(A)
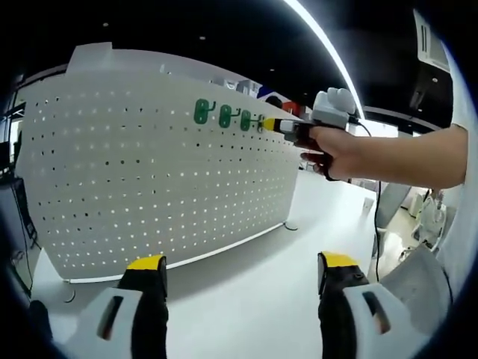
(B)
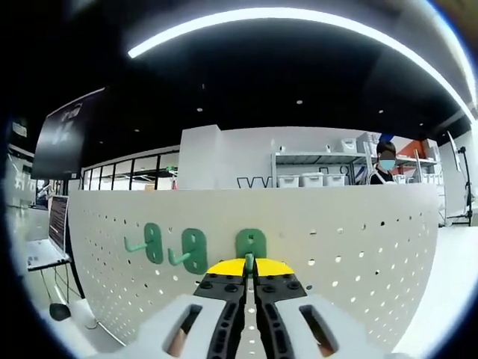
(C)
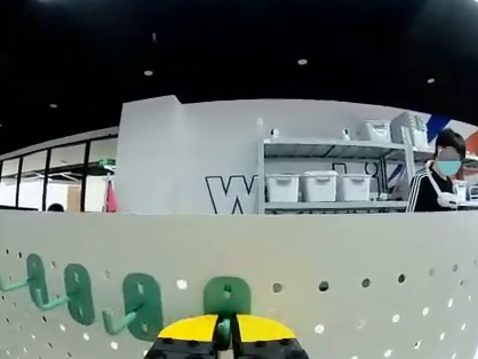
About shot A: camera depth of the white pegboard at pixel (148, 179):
8.7 in
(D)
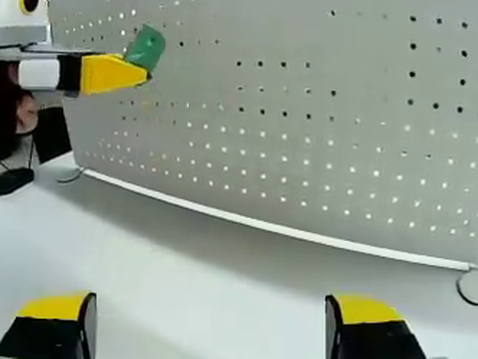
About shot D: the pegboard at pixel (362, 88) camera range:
10.4 in
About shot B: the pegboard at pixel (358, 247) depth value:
4.3 in
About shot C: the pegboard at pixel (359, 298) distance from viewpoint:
4.4 in
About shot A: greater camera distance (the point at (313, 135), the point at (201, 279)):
the point at (201, 279)
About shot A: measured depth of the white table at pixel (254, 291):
10.3 in
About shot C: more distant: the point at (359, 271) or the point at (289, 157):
the point at (289, 157)
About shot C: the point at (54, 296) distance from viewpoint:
4.9 in
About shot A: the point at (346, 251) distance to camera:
15.4 in
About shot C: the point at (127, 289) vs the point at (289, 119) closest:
the point at (127, 289)
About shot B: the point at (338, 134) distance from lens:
102.3 in
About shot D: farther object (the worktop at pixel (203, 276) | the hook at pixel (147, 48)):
the worktop
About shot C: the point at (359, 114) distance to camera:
106.1 in
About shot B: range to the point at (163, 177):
130.9 in
